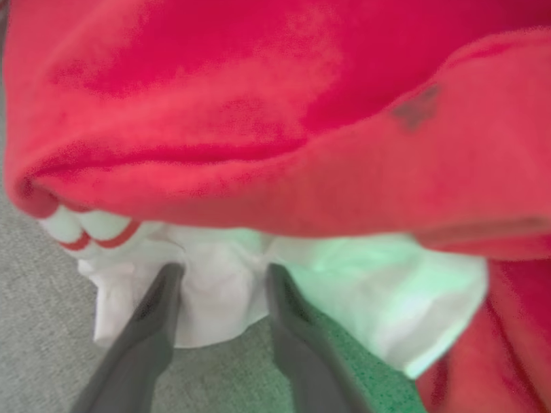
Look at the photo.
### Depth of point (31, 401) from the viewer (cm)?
7.9 centimeters

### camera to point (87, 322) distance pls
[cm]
8.7 centimeters

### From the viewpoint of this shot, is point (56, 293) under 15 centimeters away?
yep

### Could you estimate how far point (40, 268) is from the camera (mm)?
90 millimeters

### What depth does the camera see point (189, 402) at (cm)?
8.0 centimeters

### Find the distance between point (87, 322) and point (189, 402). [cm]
3.7 centimeters

